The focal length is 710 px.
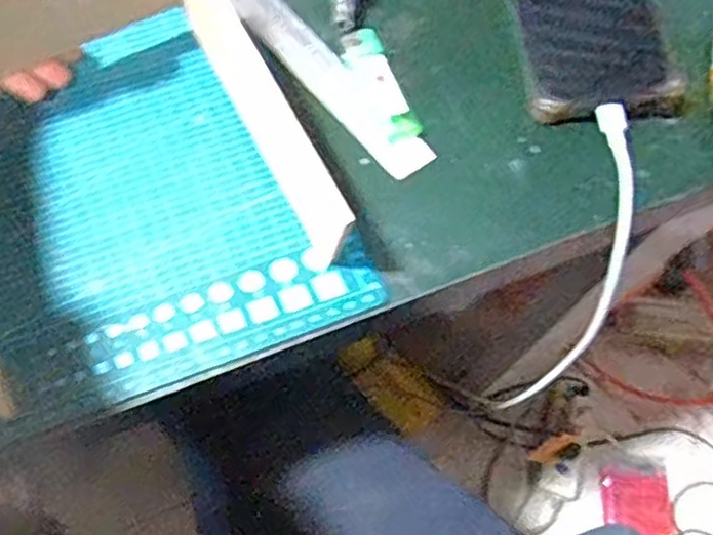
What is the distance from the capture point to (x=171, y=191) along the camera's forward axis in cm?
38.7

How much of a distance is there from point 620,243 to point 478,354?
0.62 meters

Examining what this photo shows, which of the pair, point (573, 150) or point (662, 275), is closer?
point (573, 150)

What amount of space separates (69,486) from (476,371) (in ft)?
2.17

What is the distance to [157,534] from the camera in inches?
19.41

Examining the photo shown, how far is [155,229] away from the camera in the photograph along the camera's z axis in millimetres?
376

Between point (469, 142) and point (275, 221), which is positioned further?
point (469, 142)

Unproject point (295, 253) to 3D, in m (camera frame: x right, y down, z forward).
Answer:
(-0.033, -0.007, 0.377)

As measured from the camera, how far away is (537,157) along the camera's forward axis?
42.6 cm

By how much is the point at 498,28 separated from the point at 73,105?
10.29 inches

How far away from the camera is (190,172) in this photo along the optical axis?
1.285 ft

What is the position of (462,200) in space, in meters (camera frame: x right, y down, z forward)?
(0.057, -0.037, 0.412)

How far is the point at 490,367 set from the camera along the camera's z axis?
101.9 centimetres

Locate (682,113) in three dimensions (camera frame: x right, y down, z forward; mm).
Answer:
(182, -86, 438)

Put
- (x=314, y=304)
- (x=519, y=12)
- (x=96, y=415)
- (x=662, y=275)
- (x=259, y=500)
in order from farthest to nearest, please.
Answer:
(x=662, y=275), (x=259, y=500), (x=519, y=12), (x=314, y=304), (x=96, y=415)

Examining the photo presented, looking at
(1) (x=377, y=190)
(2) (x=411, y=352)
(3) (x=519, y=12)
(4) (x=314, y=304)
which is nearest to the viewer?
(4) (x=314, y=304)

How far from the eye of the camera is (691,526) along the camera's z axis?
110.9cm

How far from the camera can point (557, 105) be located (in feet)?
1.40

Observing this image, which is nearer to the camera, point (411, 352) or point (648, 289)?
point (411, 352)

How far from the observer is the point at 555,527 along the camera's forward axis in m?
1.07

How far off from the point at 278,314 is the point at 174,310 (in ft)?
0.17

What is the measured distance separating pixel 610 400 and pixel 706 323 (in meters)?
0.21

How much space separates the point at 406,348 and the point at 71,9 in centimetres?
76.7
